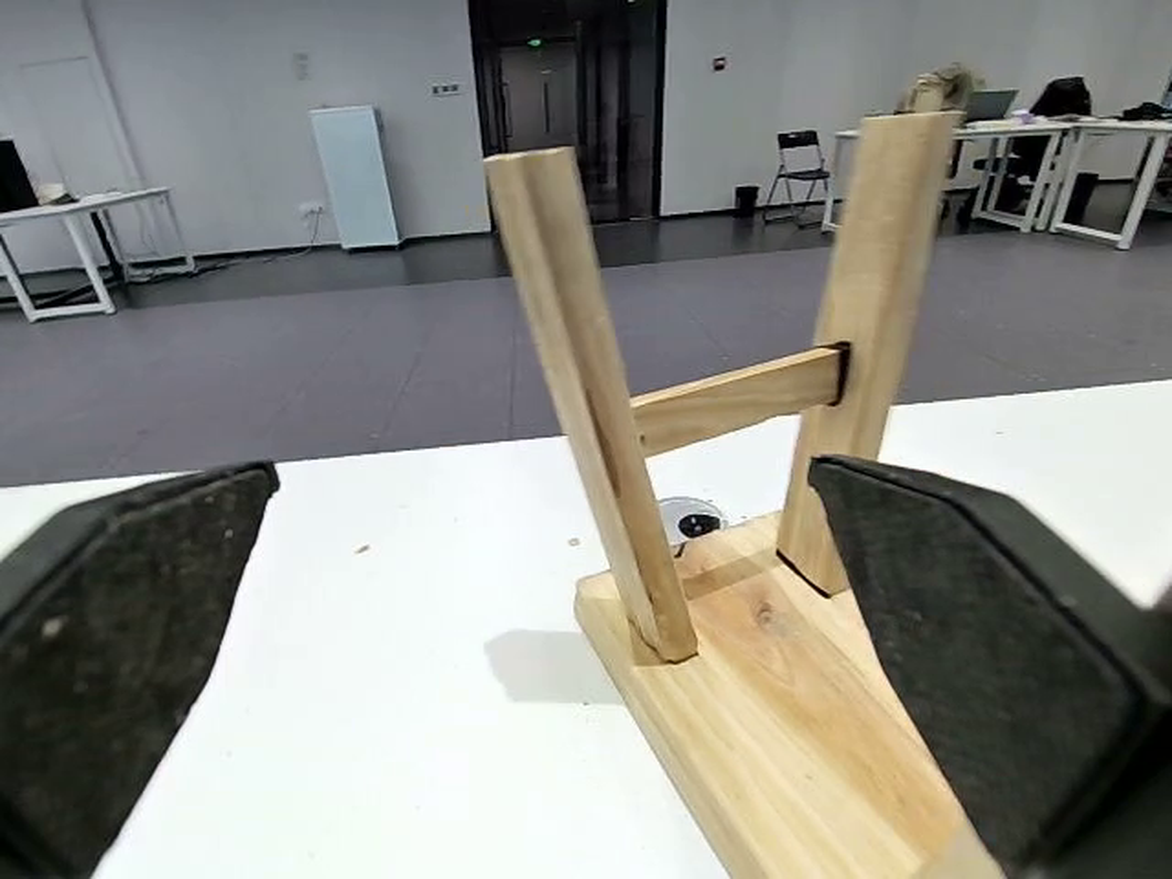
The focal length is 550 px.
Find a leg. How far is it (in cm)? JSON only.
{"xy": [889, 227], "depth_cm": 20.8}
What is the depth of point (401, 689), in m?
0.27
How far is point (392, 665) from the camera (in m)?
0.28
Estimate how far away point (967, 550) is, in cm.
6.5
